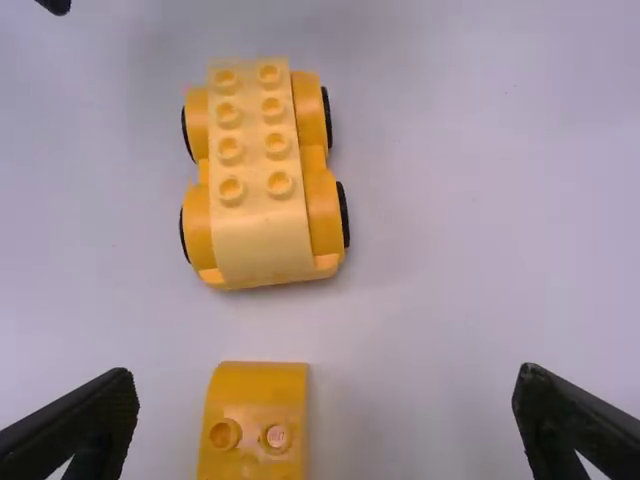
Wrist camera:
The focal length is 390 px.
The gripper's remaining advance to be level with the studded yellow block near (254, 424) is 1.3 cm.
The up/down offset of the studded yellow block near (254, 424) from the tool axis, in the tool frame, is 2.9 cm down.
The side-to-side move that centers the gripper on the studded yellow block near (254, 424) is 2.1 cm left.
